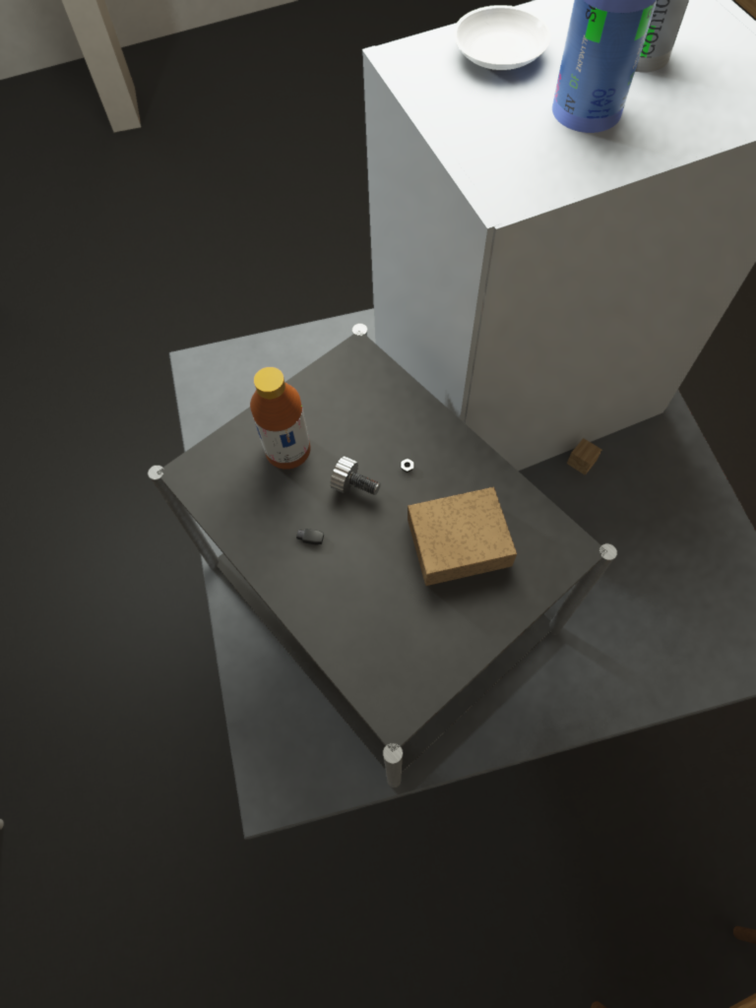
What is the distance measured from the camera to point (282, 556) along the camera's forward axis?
0.77 metres

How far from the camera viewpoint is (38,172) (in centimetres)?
285.9

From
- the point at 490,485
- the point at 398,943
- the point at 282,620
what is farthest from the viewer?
the point at 398,943

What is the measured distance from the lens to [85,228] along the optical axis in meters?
2.71

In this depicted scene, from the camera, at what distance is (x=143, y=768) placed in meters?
1.83

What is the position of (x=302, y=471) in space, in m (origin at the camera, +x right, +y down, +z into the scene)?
(-0.087, -0.038, 0.813)

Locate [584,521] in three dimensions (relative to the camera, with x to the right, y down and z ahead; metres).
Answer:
(0.323, 0.027, 1.099)

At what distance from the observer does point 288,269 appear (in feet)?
8.51

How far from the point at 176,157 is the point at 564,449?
97.01 inches

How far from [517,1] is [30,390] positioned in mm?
2850

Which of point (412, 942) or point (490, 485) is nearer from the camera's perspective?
point (490, 485)

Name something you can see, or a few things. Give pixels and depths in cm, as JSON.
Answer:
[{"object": "bottle", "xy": [280, 419], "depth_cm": 72.6}, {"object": "block", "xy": [584, 456], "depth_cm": 111.0}]

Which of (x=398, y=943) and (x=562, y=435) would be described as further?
(x=398, y=943)

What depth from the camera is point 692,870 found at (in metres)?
1.70

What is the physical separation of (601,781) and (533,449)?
1109 millimetres

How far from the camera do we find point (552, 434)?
107.5 centimetres

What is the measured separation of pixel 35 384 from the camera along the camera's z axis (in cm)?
239.0

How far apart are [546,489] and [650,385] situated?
0.724 feet
